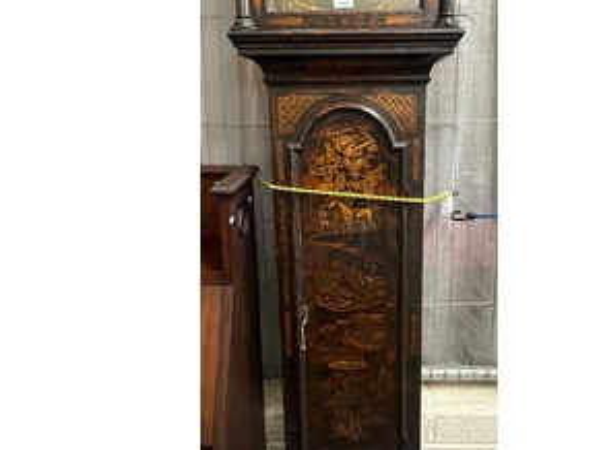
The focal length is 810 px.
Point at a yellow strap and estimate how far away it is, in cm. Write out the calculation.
Location: (358, 195)
Opposite edges: (257, 178), (451, 197)
Apparent size = √((451 − 257)² + (197 − 178)²) = 195 px
True size ≈ 41.0 cm
Distance from the camera = focal length × true size / apparent size = 810 × 41.0 / 195 = 170.3 cm
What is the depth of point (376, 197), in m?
1.69
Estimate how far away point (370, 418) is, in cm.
178.2
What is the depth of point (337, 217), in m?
1.72
